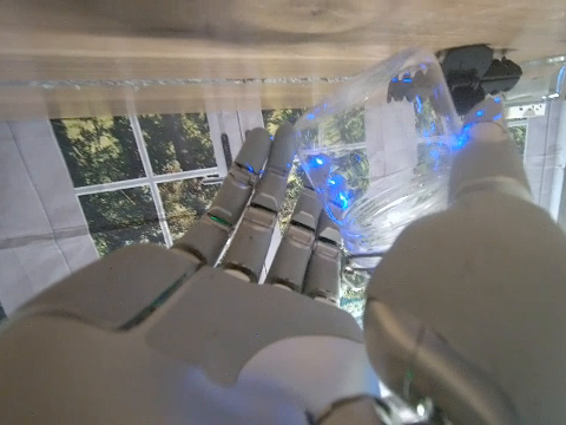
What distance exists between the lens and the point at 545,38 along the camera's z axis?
18.4 centimetres

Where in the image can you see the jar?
(392, 148)

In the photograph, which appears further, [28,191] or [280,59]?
[28,191]

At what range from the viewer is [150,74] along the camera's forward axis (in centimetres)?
23.5

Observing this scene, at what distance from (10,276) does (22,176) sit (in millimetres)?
161

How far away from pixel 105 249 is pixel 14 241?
12.2 cm

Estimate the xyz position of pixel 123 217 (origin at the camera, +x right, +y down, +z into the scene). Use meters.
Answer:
(-0.282, 0.010, 0.523)

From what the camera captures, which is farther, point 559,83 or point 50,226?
point 50,226

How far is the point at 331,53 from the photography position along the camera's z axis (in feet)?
0.650

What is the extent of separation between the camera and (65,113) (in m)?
0.426

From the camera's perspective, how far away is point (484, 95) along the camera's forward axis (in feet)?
0.679

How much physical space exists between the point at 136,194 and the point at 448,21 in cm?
52.1

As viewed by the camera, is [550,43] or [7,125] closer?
[550,43]

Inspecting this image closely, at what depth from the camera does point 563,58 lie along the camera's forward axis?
0.229m

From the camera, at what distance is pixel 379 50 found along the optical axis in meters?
0.199

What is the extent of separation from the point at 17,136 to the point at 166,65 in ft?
1.349

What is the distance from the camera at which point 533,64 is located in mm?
244

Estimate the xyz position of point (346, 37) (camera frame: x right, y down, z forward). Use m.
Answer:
(0.041, -0.102, 0.167)
